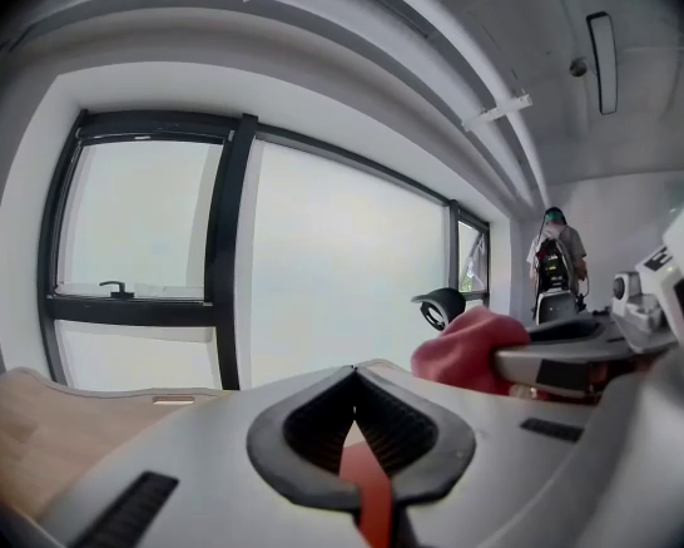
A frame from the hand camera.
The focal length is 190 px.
From where this photo was taken, how far away is the spot at pixel (396, 147) (m)? -> It's about 0.936 m away.
From the camera's point of view, is the spot at pixel (302, 353) or the spot at pixel (368, 353) farther away? -> Probably the spot at pixel (368, 353).
Report the depth value at the spot at pixel (196, 341). (in m) -> Maybe 0.687 m.
Say which is nearer to the lens: the spot at pixel (415, 233) or the spot at pixel (351, 252). -> Should be the spot at pixel (351, 252).
How far is it from the spot at pixel (447, 147) over to the spot at pixel (302, 353) (m)? -> 1.607 m
